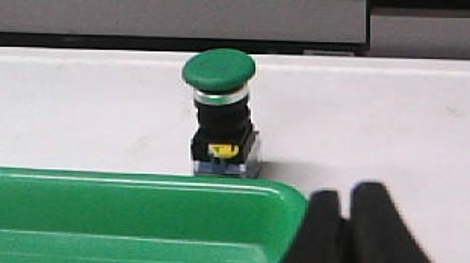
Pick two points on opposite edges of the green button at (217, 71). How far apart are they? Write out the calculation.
Actual size ≈ 3.7 cm
Edge pixels: (183, 71), (254, 71)
Size in the image = 254 - 183 = 71 px
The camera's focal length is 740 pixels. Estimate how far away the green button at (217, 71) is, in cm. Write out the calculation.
Depth = focal length · actual size / size in the image = 740 · 3.7 / 71 = 38.6 cm
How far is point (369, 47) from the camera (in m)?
0.568
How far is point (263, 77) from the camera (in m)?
0.534
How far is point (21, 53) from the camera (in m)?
0.573
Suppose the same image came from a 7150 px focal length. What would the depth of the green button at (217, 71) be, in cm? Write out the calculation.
Depth = focal length · actual size / size in the image = 7150 · 3.7 / 71 = 372.6 cm
